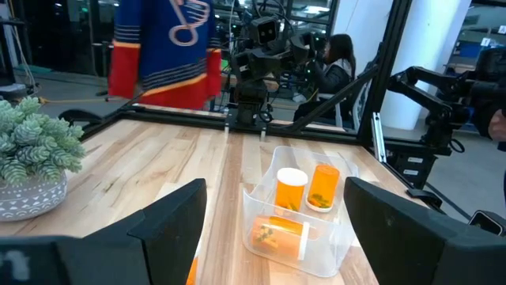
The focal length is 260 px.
Seen from the wrist camera, the white cap @ (292,176) is offset from the fingertips by 4.6 cm to the right.
Compared with the jaws, the plant is off to the left.
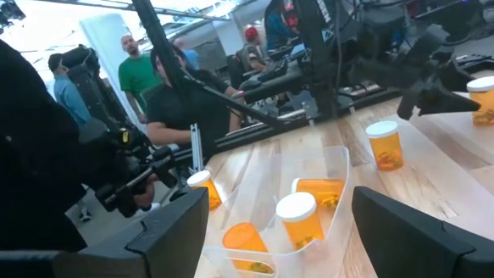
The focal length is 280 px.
Seen from the wrist camera, the round white cap @ (383,128) is offset from the fingertips by 17.7 cm to the right.
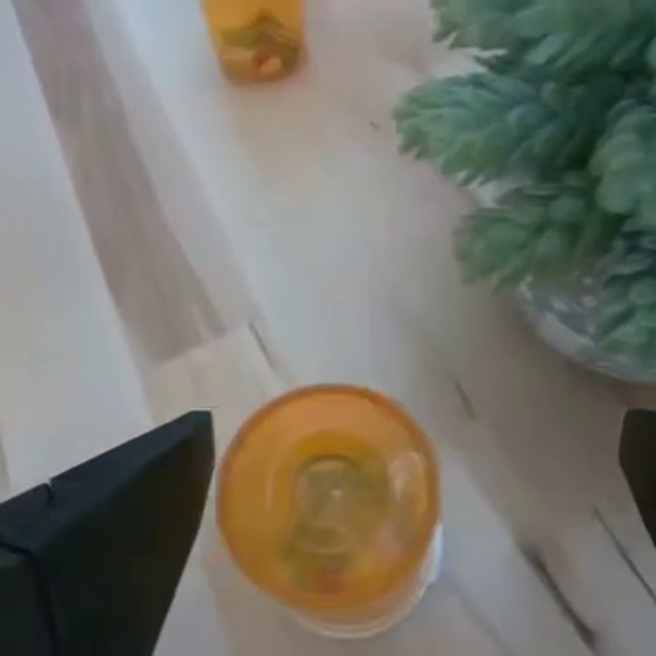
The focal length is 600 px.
Seen from the wrist camera, the bottle @ (257,26) is offset from the fingertips by 5.3 cm to the left.
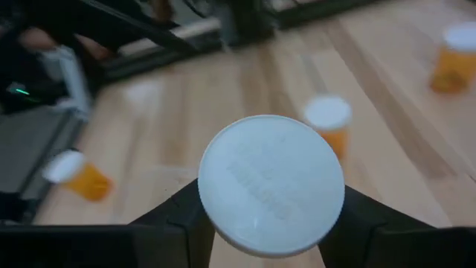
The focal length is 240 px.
Seen from the wrist camera, the round white cap @ (328,112) is offset from the fingertips by 7.7 cm to the right.
